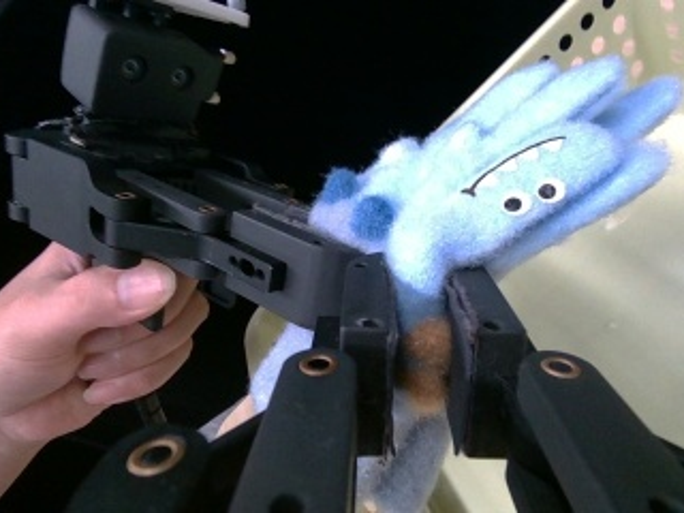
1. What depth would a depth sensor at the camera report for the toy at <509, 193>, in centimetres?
About 8.9 cm from the camera.
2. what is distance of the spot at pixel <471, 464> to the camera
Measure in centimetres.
Approximately 22.6 cm.
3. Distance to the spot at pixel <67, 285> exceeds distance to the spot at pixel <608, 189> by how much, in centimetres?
Depth difference is 7.4 cm.
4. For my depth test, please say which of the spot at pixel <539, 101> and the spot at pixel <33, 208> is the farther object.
My answer is the spot at pixel <33, 208>.
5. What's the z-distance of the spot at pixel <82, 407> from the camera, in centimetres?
Roughly 19.7 cm.
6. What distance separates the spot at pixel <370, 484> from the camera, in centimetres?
Maybe 9.2 cm.
